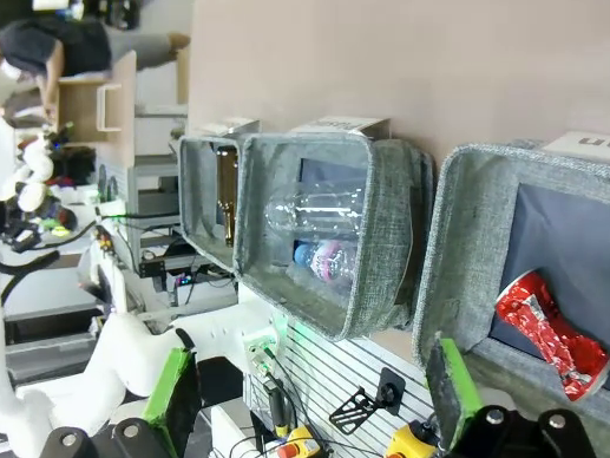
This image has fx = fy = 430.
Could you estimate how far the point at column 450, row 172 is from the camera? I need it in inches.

13.6 in

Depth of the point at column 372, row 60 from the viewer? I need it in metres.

0.513 m

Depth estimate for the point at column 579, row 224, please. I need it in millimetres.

320 mm

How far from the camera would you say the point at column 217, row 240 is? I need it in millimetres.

892 mm

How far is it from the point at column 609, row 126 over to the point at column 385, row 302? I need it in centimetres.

28.4 cm

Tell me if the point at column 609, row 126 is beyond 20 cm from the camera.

yes

